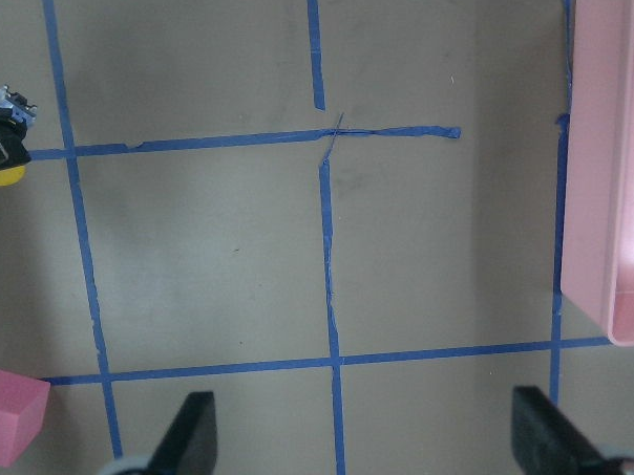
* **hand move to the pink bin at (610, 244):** right 221 millimetres, up 16 millimetres and forward 246 millimetres
